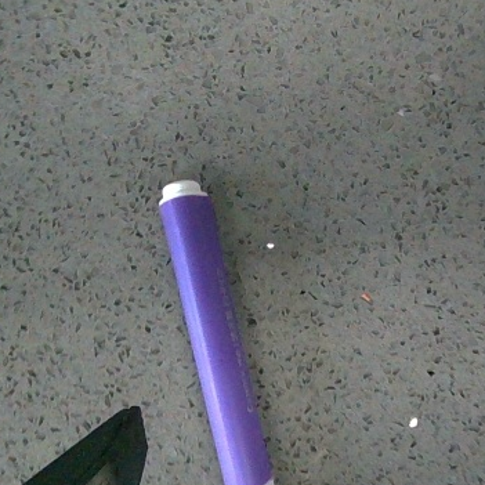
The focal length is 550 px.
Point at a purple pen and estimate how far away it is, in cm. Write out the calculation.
Position in the image: (184, 206)
Opposite edges: (203, 396), (251, 385)
Apparent size = sqrt((251 - 203)**2 + (396 - 385)**2) = 49 px
Real size ~ 1.5 cm
Distance = focal length * real size / apparent size = 550 * 1.5 / 49 = 16.8 cm
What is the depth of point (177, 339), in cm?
18.0
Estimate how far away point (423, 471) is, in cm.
18.4
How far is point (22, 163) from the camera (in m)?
0.177
